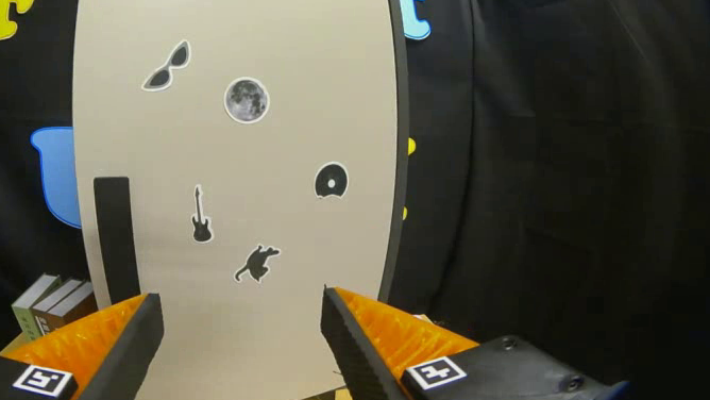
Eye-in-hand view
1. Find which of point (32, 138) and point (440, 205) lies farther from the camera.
Point (440, 205)
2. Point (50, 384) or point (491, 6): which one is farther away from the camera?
Point (491, 6)
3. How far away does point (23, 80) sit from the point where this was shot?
508 mm
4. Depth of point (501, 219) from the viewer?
991 mm
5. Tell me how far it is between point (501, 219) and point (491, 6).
698 mm
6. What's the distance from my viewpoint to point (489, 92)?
940 mm
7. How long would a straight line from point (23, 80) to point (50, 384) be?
932 mm
